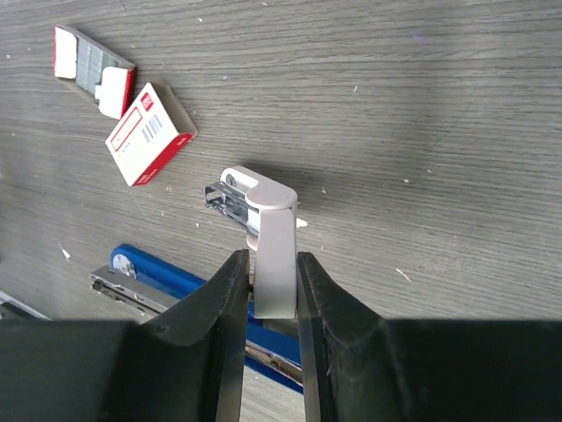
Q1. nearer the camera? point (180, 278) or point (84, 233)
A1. point (180, 278)

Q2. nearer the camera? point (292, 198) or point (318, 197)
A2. point (292, 198)

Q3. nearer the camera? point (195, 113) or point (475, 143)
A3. point (475, 143)

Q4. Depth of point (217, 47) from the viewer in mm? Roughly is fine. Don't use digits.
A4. two hundred fifteen millimetres

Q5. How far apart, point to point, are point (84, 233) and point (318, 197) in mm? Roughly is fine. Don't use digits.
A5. two hundred forty-seven millimetres

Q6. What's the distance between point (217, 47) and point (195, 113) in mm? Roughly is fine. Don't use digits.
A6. forty-three millimetres

